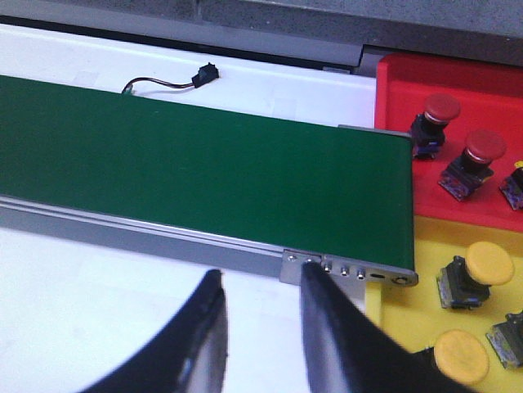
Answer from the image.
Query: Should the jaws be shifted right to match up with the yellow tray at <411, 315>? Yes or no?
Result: yes
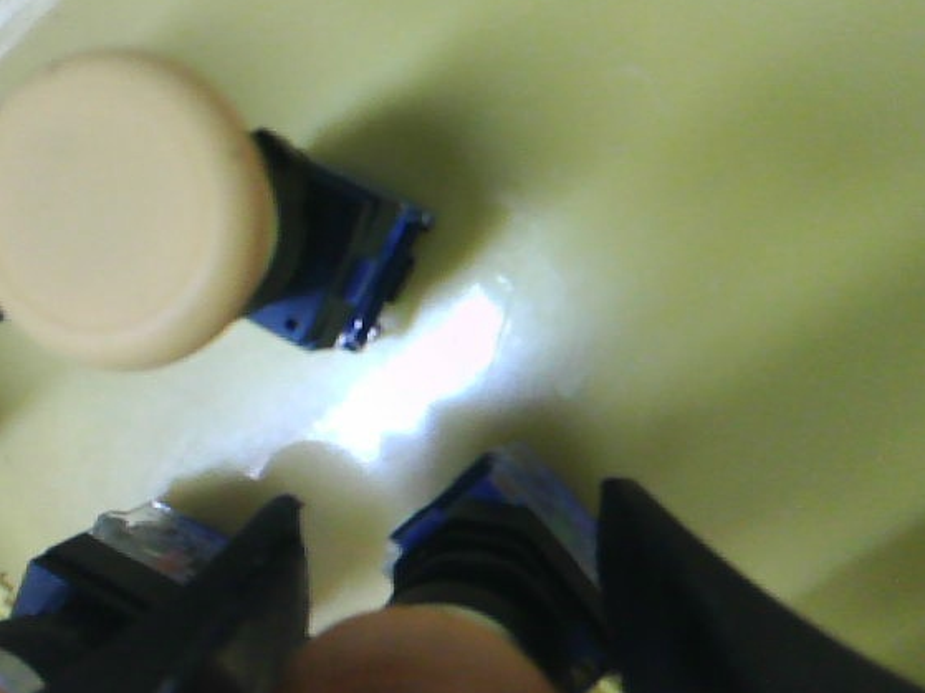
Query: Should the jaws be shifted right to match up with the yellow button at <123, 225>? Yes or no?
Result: no
